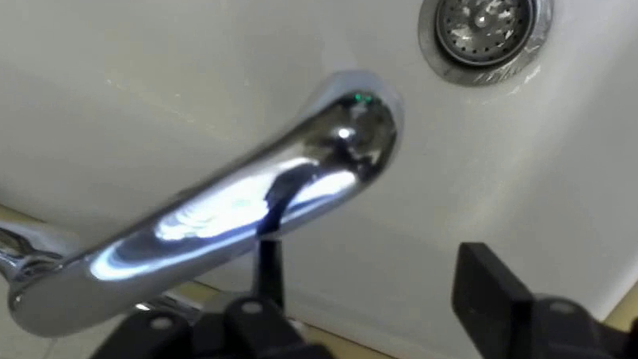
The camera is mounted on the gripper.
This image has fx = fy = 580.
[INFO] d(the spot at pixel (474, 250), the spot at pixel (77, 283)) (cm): 13.1
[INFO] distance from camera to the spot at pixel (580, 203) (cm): 51.2
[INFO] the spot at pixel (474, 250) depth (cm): 16.0
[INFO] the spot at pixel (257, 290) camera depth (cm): 13.3
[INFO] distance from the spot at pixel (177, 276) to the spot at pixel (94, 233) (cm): 24.3
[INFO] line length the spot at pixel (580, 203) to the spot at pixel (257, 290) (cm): 44.5
